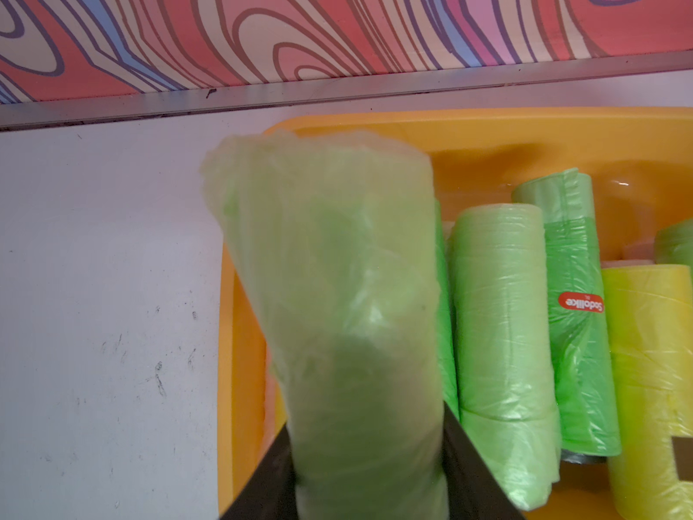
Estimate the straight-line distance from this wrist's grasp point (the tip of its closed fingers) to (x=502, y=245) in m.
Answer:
0.104

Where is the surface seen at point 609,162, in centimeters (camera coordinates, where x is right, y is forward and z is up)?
(21.3, 21.9, 7.4)

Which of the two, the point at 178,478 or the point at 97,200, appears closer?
the point at 178,478

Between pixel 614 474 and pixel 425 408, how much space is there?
0.597 feet

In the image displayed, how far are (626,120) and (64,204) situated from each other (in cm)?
42.5

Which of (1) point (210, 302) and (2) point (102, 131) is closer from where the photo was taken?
(1) point (210, 302)

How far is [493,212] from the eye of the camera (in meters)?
0.146

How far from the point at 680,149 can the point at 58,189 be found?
0.489 m

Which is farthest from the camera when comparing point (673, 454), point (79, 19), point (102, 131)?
point (102, 131)

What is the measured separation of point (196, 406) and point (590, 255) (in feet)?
0.920

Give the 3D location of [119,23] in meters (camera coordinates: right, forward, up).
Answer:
(-0.168, 0.225, 0.164)

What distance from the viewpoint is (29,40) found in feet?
0.762

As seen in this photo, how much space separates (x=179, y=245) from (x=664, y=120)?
36.3 cm

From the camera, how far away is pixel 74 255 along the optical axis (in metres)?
0.248

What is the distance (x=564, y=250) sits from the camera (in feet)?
0.514

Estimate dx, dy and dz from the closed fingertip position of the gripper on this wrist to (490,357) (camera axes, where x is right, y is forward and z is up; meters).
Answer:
(0.065, 0.045, 0.004)

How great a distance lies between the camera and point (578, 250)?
0.508 feet

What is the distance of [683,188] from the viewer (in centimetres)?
21.2

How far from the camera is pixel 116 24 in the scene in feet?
0.742

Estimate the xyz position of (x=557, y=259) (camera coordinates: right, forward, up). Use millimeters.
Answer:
(120, 158, 0)

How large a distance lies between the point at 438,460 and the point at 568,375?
0.121m

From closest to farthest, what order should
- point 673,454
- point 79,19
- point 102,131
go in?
point 673,454
point 79,19
point 102,131

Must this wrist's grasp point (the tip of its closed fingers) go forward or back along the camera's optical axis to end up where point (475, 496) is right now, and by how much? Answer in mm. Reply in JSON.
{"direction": "back", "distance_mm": 38}

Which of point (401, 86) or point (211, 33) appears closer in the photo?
point (211, 33)

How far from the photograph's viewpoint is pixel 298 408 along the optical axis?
0.220 ft

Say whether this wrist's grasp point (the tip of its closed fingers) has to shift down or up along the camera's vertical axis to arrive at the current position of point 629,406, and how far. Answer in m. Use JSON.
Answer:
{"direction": "down", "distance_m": 0.026}

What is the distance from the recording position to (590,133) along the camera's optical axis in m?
0.189
